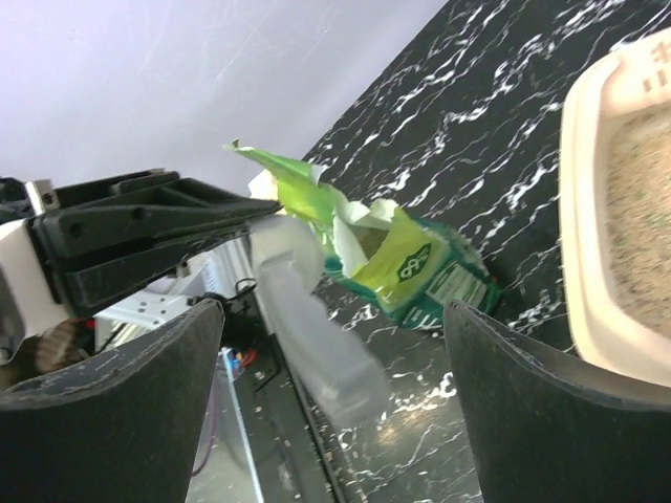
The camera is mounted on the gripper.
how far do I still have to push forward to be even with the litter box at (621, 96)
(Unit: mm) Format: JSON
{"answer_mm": 293}
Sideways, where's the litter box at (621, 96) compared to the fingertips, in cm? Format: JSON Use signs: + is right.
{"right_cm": 27.8}
